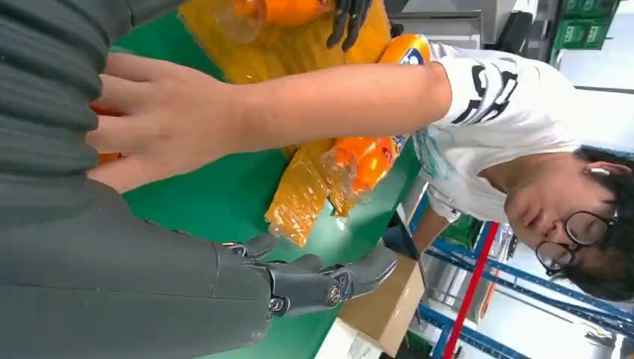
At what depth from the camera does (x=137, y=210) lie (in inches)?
12.70

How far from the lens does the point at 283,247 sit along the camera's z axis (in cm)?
52.9

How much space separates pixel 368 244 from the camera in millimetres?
805

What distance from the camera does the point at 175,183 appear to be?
0.35 meters

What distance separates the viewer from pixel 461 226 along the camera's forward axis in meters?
2.25

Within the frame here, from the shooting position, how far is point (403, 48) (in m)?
0.55

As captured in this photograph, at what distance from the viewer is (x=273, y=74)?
1.346 feet

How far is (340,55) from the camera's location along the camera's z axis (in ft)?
1.67
